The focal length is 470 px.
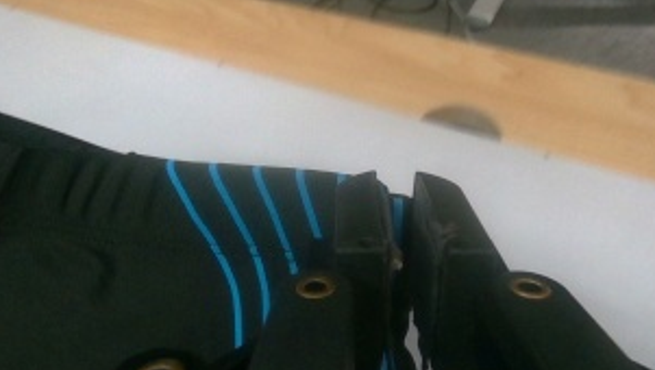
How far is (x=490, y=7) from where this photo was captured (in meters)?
1.28

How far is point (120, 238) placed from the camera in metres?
0.20

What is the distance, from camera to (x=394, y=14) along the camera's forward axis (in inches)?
53.58

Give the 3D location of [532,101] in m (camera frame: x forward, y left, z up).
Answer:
(0.280, -0.123, 0.051)

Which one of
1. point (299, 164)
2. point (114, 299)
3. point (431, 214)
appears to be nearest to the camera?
point (431, 214)

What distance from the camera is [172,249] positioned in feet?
0.65

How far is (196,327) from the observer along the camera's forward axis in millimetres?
176

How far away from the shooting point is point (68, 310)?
0.18 meters

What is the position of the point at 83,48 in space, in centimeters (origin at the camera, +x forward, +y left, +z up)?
(33.1, 16.7, 9.3)

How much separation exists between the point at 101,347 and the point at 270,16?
27.1cm

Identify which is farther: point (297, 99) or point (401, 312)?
point (297, 99)

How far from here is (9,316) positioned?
0.620 ft

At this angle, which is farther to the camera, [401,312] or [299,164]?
[299,164]

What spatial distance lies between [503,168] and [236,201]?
0.13 m

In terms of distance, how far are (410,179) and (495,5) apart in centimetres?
124.0

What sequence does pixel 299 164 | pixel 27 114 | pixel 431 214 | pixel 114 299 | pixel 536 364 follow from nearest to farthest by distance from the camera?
pixel 536 364, pixel 431 214, pixel 114 299, pixel 299 164, pixel 27 114

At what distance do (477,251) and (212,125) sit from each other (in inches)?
8.67

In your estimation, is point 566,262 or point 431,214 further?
point 566,262

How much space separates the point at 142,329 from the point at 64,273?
0.05 metres

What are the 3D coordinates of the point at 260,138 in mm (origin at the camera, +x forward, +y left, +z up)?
(260, 36, 25)

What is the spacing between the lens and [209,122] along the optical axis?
0.891ft

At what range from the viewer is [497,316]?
65mm

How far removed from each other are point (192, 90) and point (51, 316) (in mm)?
153
